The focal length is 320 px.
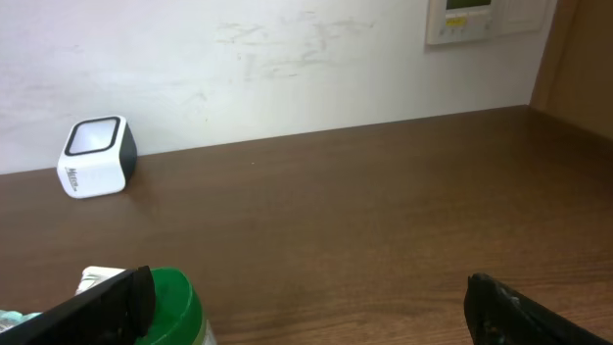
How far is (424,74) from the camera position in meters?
0.615

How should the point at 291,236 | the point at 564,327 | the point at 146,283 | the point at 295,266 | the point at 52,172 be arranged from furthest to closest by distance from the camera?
the point at 52,172 > the point at 291,236 > the point at 295,266 > the point at 146,283 > the point at 564,327

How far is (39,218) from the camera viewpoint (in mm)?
451

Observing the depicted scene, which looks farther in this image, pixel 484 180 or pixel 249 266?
pixel 484 180

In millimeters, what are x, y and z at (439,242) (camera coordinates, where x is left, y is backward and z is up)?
(-144, -346, -76)

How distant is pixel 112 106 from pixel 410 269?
0.554 m

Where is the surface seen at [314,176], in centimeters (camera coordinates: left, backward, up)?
(-1.3, -48.8, -0.7)

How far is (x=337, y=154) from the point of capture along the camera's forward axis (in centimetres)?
54.9

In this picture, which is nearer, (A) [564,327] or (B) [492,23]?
(A) [564,327]

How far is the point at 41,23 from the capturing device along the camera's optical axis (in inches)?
19.01

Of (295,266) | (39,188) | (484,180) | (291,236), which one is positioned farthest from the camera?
(39,188)

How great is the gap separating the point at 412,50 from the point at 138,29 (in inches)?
18.70

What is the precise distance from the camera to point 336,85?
0.600 meters

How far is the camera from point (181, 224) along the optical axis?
41.0 centimetres

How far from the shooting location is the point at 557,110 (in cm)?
62.3

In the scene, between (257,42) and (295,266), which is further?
(257,42)

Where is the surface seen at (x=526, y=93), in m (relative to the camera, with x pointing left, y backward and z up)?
(-0.461, -0.667, 0.165)

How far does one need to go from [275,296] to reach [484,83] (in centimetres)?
59.5

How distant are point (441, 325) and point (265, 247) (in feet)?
0.624

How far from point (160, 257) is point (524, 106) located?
745mm

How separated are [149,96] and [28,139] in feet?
0.783

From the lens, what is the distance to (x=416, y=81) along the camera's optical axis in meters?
0.619

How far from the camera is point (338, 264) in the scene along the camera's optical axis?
0.331m
